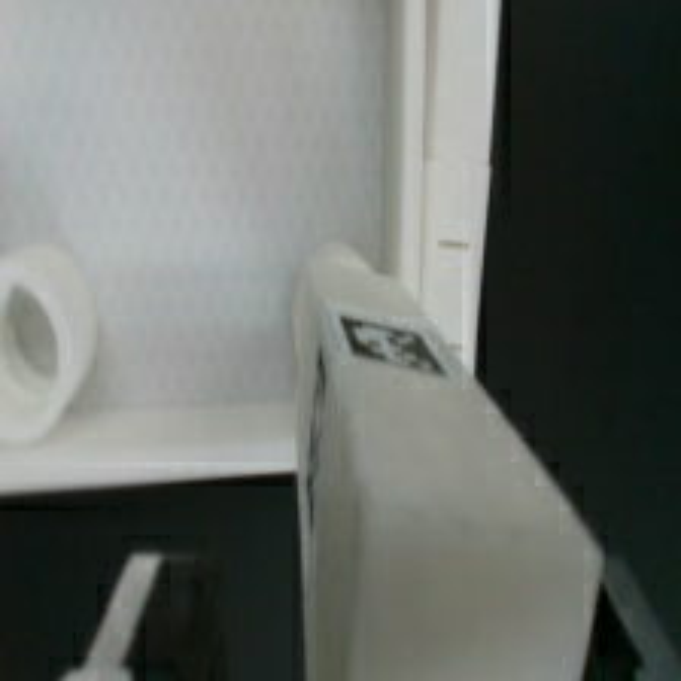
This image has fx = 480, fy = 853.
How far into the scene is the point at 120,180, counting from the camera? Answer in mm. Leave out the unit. 170
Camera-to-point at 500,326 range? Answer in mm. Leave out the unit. 202
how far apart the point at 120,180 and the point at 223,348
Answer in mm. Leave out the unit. 49
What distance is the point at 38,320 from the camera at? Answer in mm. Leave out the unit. 171
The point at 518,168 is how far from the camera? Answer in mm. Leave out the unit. 195
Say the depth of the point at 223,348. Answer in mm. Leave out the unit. 183
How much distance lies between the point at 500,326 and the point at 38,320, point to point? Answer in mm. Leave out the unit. 177
